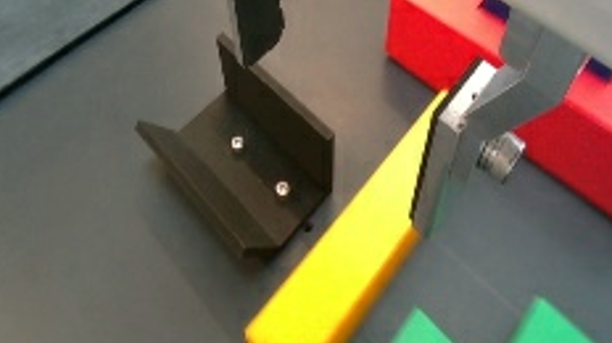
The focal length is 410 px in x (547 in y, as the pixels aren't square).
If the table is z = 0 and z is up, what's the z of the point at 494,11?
0.057 metres
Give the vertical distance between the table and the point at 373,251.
0.037 metres
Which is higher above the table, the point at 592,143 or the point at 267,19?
the point at 267,19
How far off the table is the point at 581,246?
0.000 metres
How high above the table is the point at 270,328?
0.037 metres
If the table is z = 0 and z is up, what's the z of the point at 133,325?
0.000 metres
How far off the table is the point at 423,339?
0.030 metres
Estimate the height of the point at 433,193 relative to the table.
0.152 metres
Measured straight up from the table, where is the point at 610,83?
0.054 metres
